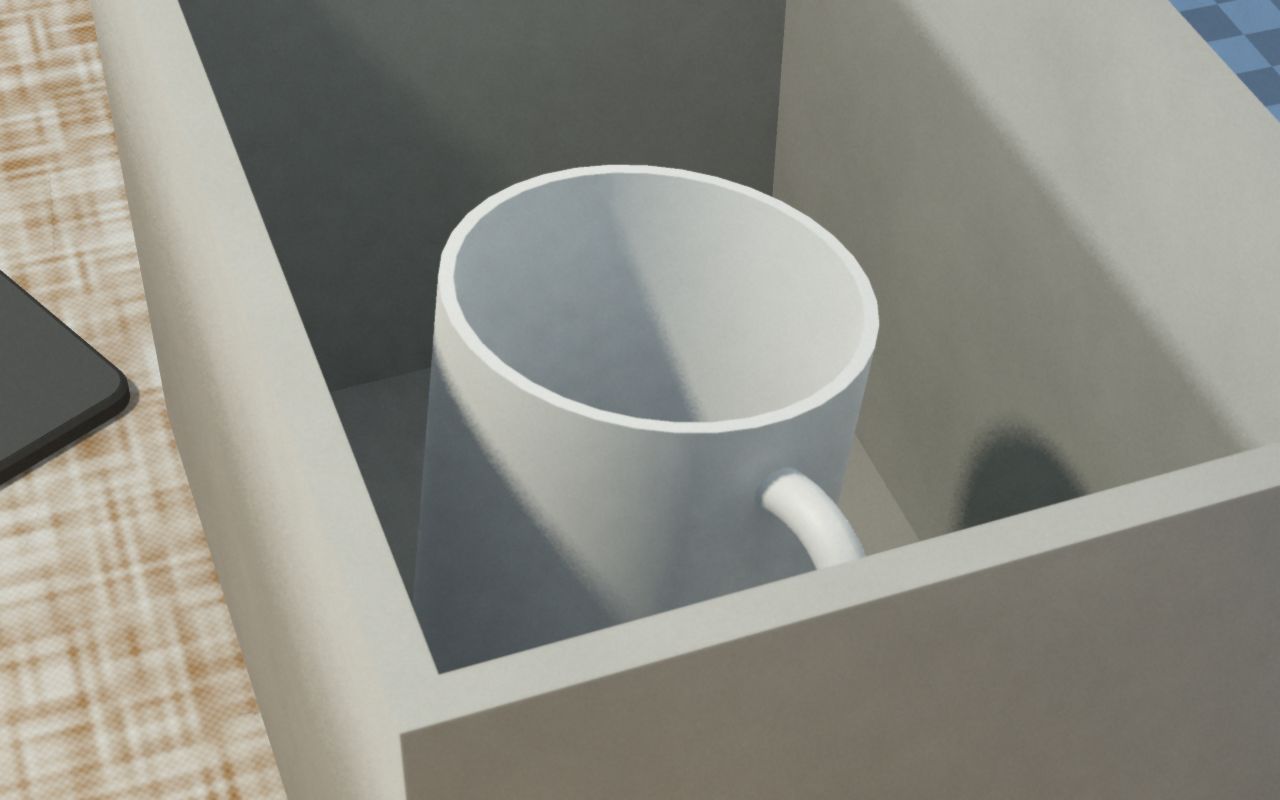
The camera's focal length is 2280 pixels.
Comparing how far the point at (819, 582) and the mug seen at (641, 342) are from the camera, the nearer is the point at (819, 582).
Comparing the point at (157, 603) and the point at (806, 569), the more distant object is the point at (157, 603).
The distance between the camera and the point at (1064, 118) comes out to 50.6 centimeters.
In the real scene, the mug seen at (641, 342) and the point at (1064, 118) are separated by 10.9 centimeters, point to point.
